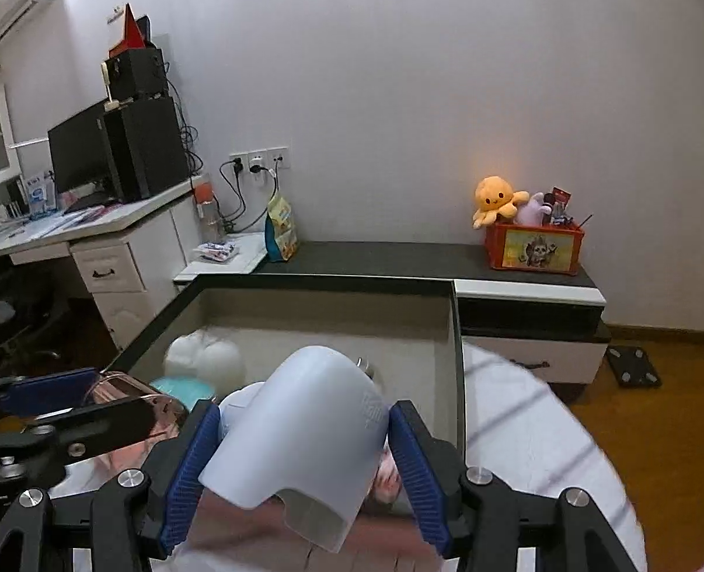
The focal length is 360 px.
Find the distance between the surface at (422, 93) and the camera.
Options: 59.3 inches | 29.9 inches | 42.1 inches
42.1 inches
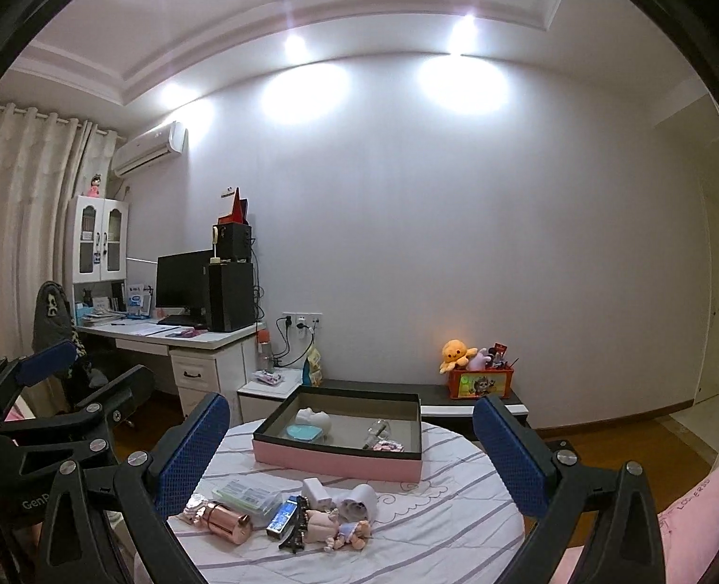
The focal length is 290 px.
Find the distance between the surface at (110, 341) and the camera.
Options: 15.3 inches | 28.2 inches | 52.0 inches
52.0 inches
